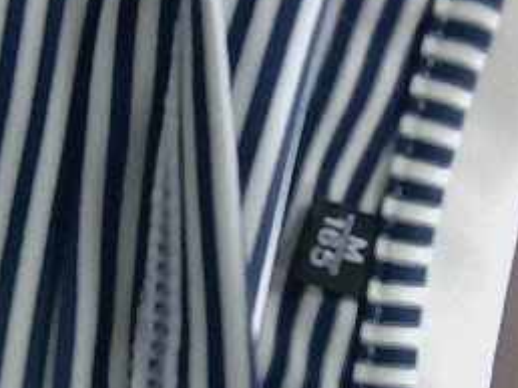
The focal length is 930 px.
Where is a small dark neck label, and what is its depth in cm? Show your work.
Pixel: (336, 240)
Endpoints: (325, 287), (348, 208)
Size in pixels = √((348 - 325)² + (287 - 208)²) = 82 px
Physical size ≈ 1.3 cm
Distance = focal length · physical size / size in pixels = 930 · 1.3 / 82 = 14.7 cm
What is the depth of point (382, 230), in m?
0.151
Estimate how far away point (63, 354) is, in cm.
13.5
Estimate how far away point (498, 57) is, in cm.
15.4
